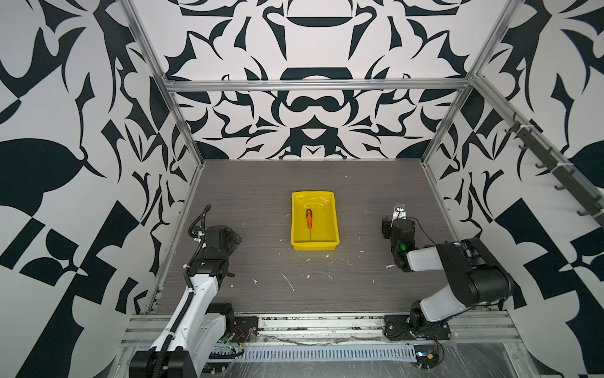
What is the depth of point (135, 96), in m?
0.807
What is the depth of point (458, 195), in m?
1.027
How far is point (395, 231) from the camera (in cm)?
75.9
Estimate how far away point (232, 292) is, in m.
0.842
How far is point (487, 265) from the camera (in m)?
0.484
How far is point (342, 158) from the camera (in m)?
1.276
